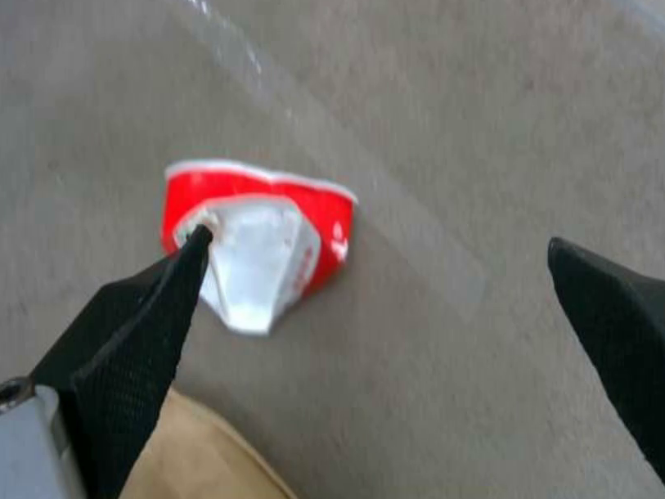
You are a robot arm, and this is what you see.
[request] What's the range from the camera to point (132,368)? Use cm. Number only.
[reply] 8.6
[request] From this vantage point, how far off is point (287,407)? Use cm. Number only.
[reply] 29.5
[request] Compare point (98,258) with point (75,17): which one is closer to the camera?
[reply] point (98,258)
[request] How far from the camera would you say point (292,276) is? Use cm. Number only.
[reply] 30.9
